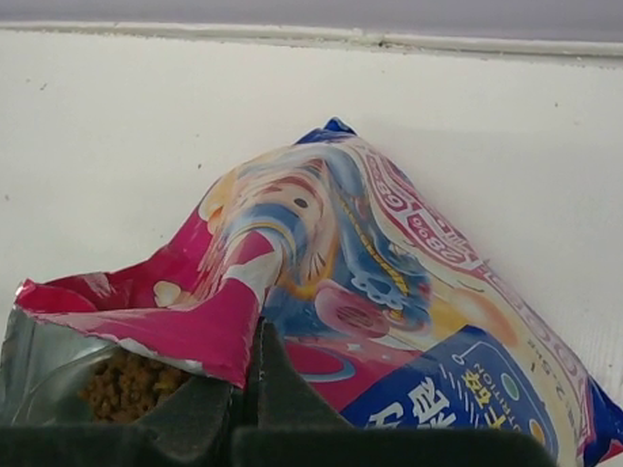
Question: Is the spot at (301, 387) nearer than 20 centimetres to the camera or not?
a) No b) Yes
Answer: b

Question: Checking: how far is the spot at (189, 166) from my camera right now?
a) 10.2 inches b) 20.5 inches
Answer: b

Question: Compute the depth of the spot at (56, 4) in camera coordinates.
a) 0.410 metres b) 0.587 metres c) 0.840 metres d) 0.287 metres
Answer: b

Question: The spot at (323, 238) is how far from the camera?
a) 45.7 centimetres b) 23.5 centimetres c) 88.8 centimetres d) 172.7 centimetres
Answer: b

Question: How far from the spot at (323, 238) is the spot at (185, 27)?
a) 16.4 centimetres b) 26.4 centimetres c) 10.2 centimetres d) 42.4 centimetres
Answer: d

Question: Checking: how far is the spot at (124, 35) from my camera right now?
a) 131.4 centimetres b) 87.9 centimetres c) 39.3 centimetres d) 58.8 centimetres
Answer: d

